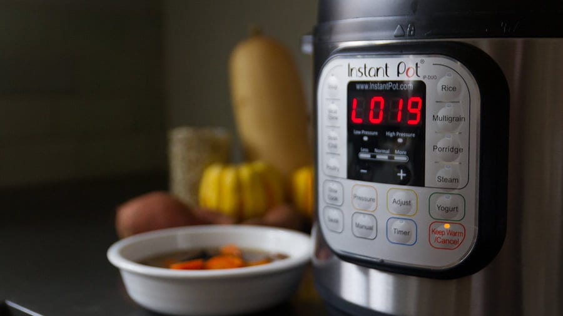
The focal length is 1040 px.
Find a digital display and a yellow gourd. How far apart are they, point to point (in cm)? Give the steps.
Digital display: pixel (386, 131), depth ≈ 73.9 cm
Yellow gourd: pixel (269, 104), depth ≈ 136.8 cm
Offset in the image plane ≈ 10.5 cm
Depth offset = 136.8 - 73.9 = 62.9 cm
Total distance = √(offset in the image plane² + depth offset²) = √(10.5² + 62.9²) = 63.8 cm
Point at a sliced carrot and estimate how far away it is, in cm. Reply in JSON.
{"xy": [224, 262], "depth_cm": 91.0}
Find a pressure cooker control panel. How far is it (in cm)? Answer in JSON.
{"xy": [399, 158], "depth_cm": 73.5}
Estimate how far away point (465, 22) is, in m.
0.705
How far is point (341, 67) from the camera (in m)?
0.763
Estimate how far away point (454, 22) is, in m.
0.708
